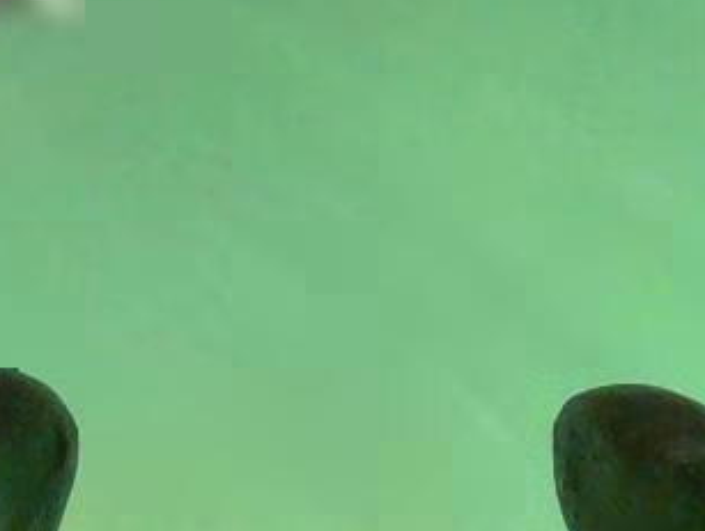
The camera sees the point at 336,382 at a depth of 21.7cm.
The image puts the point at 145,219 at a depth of 26.5cm.
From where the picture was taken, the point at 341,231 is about 25.2cm away.
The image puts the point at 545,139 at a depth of 26.8cm.
